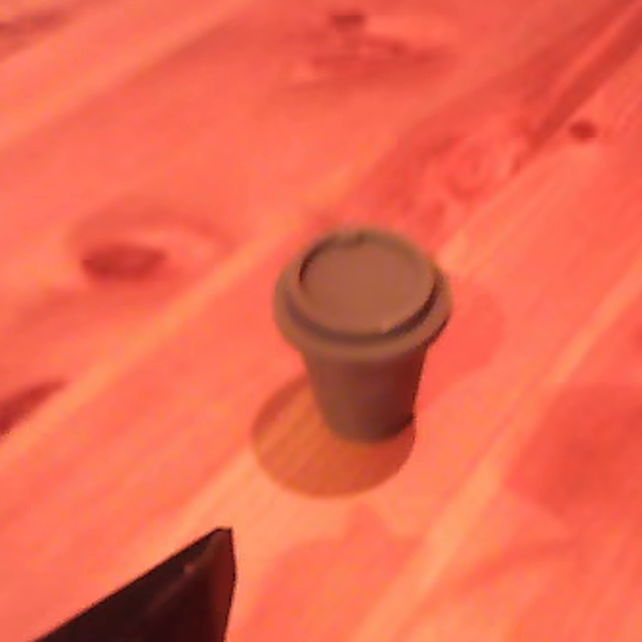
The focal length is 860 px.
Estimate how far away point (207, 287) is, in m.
0.230
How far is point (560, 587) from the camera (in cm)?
17.2
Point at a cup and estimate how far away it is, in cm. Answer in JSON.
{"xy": [362, 299], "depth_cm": 17.0}
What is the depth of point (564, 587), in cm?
17.2
